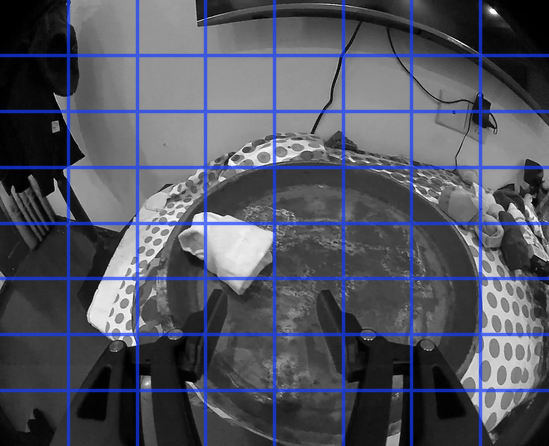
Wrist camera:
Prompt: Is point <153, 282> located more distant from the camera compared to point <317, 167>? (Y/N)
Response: N.

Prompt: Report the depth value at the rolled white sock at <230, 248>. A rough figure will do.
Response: About 17 cm.

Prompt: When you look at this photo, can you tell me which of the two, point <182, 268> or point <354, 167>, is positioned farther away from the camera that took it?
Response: Point <354, 167> is further.

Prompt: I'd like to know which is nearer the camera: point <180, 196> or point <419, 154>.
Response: Point <419, 154> is the nearer one.

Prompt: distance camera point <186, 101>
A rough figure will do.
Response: I'd estimate 44 cm.

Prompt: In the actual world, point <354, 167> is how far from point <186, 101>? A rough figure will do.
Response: My estimate is 46 cm.

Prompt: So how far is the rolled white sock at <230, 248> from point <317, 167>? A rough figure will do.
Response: Around 20 cm, point to point.

